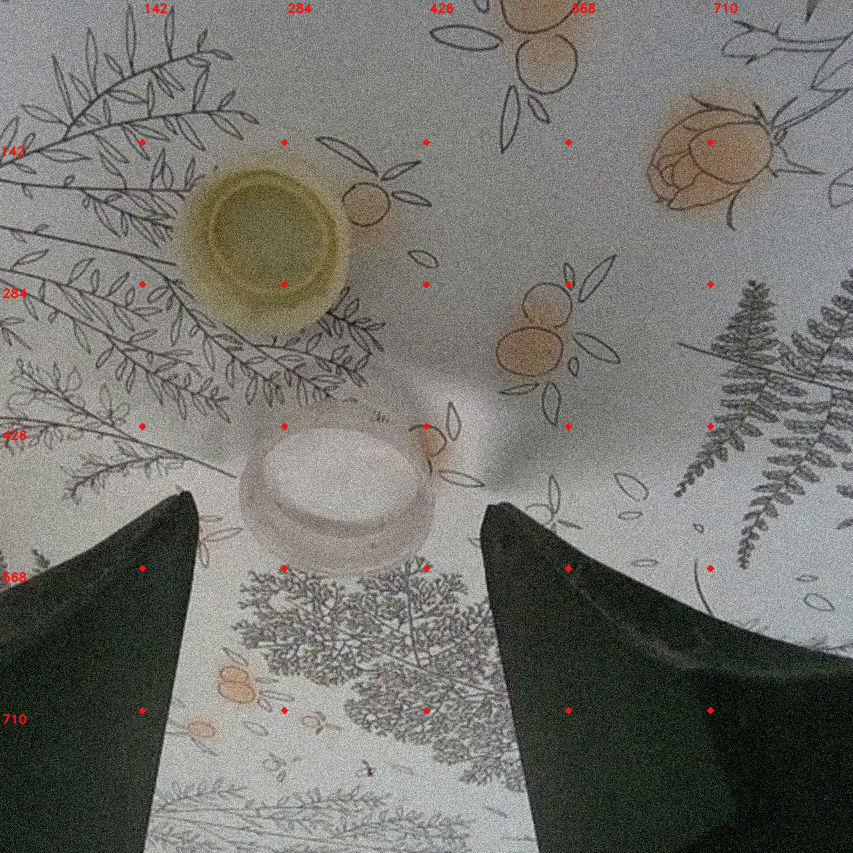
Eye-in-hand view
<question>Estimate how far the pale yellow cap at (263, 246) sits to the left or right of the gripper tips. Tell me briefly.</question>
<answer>Should be 1.4 centimetres to the left.</answer>
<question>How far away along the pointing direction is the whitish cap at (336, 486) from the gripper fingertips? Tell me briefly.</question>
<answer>1.0 centimetres forward.</answer>
